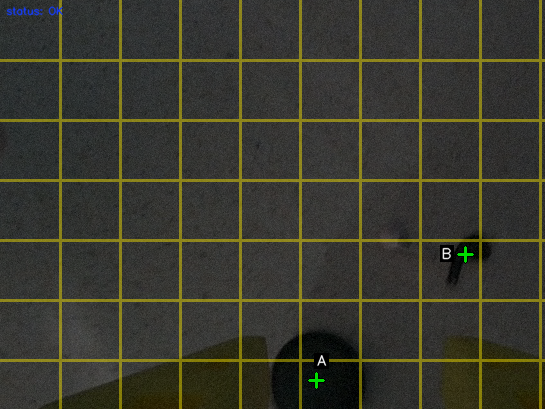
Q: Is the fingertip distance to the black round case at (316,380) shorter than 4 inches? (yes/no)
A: no
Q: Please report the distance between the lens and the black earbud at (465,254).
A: roughly 10.9 inches
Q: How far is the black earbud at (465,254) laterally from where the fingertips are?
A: 2.5 inches right
